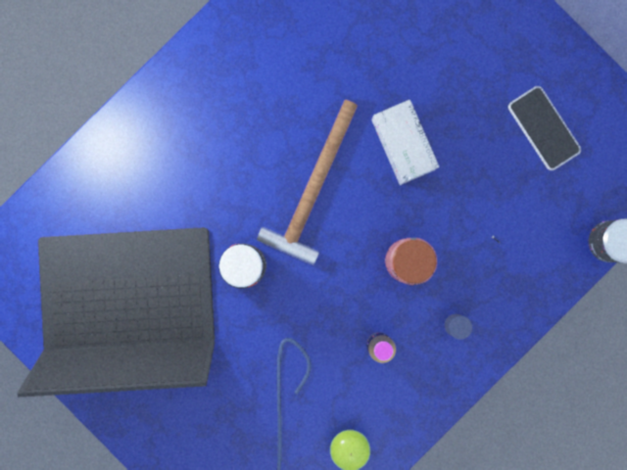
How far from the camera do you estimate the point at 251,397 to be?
6.252ft

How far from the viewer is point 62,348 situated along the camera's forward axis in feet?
6.218

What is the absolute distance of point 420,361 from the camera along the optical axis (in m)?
1.906

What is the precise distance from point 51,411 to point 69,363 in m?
0.790

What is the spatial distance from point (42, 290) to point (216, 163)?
1.254 ft

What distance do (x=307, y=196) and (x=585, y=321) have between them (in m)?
0.985

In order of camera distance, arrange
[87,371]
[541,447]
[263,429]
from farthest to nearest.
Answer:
[541,447], [263,429], [87,371]

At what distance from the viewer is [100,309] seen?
6.219 feet

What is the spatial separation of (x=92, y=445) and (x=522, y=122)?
131.6 cm

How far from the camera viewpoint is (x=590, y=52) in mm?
1916

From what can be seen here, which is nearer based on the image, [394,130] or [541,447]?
[394,130]

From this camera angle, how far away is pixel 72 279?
1897 mm

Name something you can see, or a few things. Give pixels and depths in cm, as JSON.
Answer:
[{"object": "cylinder", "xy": [458, 326], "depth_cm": 184.4}, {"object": "bottle", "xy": [381, 347], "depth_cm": 178.5}]

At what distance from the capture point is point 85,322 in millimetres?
1896

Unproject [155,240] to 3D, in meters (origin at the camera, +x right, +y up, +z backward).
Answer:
(-0.281, -0.010, -1.898)

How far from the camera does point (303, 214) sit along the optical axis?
1.886 meters

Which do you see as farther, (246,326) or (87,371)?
(246,326)

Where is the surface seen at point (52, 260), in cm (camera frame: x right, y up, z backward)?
(-46.4, -4.6, -189.8)
